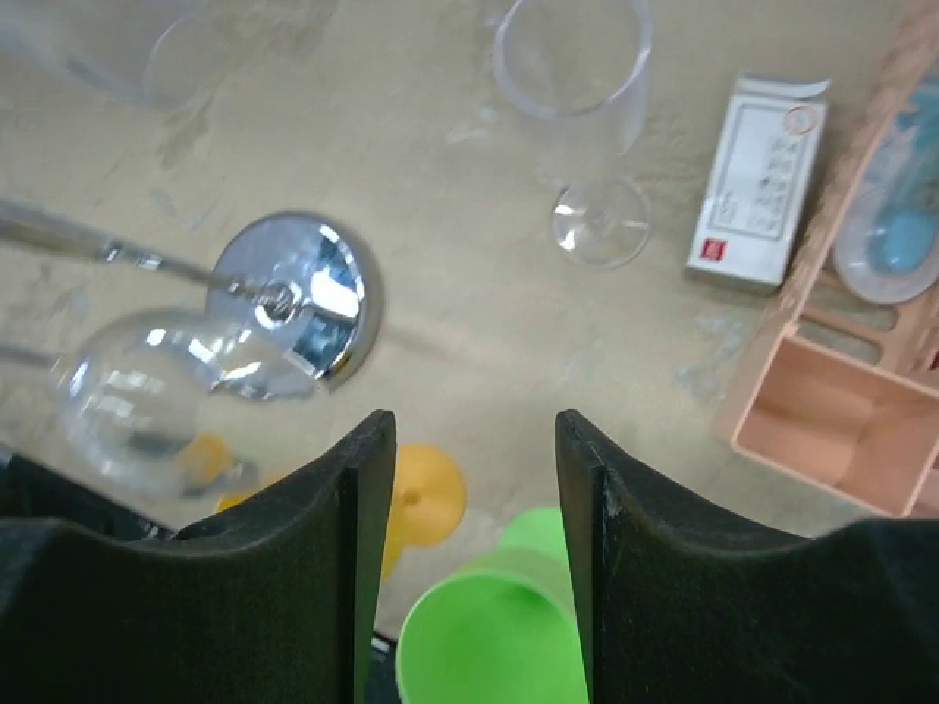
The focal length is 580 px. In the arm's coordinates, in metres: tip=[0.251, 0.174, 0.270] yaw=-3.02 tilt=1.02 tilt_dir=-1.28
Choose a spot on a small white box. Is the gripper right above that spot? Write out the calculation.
Small white box: at (768, 147)
Where the gripper would land: (579, 421)
Gap right in the picture: about 0.121 m
Gap up in the picture: about 0.163 m
Picture right, in the arm's axes = (cos(yaw), sin(yaw)) = (cos(-3.02), sin(-3.02)) = (-0.993, -0.121)
Picture up, in the arm's axes = (-sin(yaw), cos(yaw)) = (0.121, -0.993)
Move = gap right * picture right + gap up * picture up = 0.121 * (-0.993, -0.121) + 0.163 * (0.121, -0.993) = (-0.100, -0.176) m
Target = tip + move = (0.251, 0.174) + (-0.100, -0.176) = (0.151, -0.002) m
Distance to move = sqrt((-0.100)^2 + (-0.176)^2) = 0.202 m
Lined up (within 0.02 m)? 0.202 >= 0.02, so no
